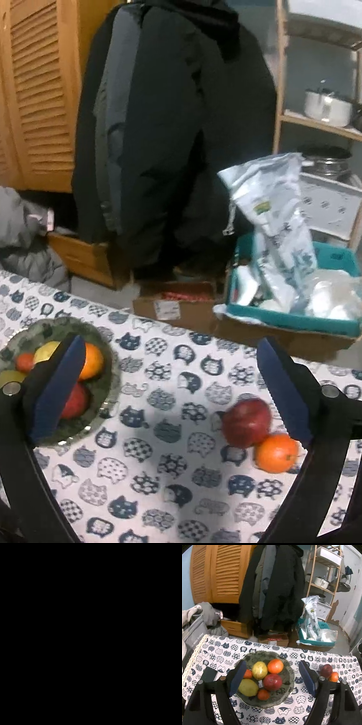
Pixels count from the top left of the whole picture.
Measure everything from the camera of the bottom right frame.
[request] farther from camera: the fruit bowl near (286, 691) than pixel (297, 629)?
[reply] nope
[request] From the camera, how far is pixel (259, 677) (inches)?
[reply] 11.4 in
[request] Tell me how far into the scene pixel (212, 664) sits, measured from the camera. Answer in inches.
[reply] 12.8 in
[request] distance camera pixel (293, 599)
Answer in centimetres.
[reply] 55.9 cm
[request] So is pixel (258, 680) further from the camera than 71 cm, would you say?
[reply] nope
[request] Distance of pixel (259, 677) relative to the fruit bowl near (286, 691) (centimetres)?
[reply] 12.7 cm
